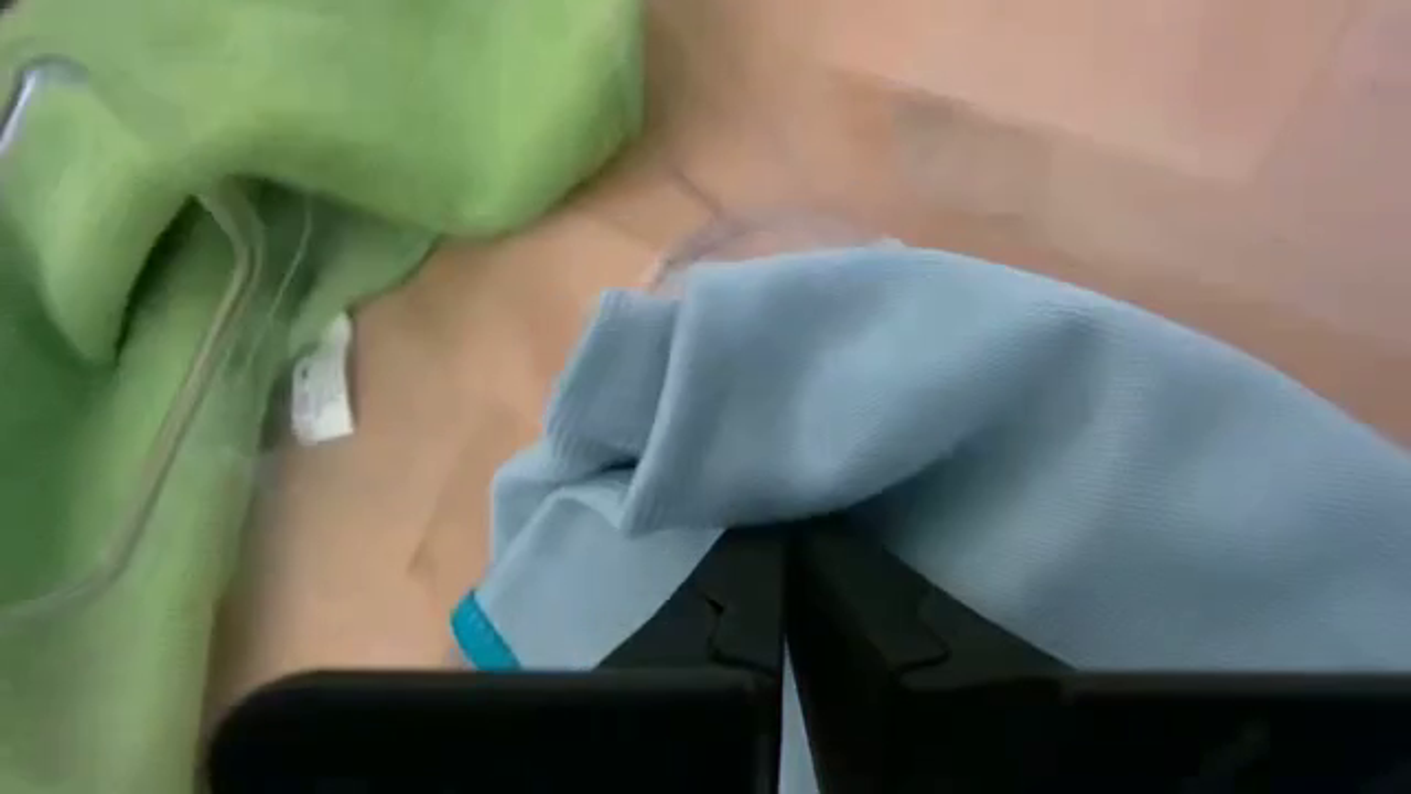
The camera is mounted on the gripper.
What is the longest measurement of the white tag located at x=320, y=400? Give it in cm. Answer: Around 2.8 centimetres, longest side.
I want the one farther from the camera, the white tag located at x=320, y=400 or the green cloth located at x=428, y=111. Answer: I'd go with the white tag.
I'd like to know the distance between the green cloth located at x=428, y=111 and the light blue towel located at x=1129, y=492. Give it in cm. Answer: It comes to 15.2 centimetres.
